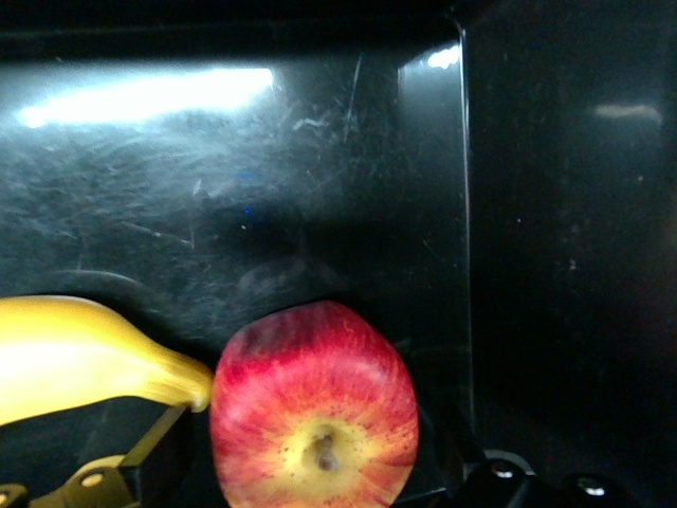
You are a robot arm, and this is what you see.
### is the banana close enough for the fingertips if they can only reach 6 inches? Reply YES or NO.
YES

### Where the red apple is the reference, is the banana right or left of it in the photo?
Left

